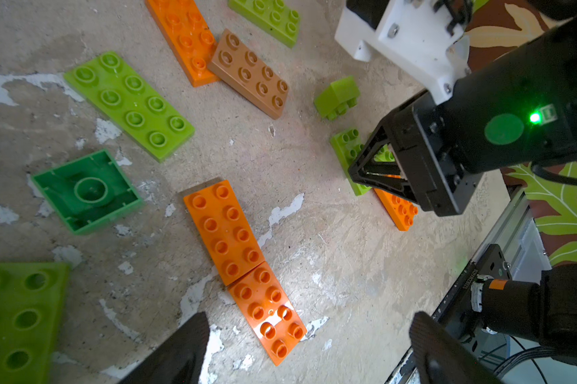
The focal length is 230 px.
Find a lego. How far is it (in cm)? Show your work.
Location: (105, 80)
Edge pixels: (113, 120), (148, 83)
Span in pixels = √((148 − 113)² + (120 − 83)²) = 51 px
Actual span ≈ 3.1 cm
Distance from the camera = focal length × actual span ÷ span in pixels = 230 × 3.1 ÷ 51 = 14.0 cm
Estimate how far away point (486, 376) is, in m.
0.06
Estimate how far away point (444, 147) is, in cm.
13.1
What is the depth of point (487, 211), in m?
0.39
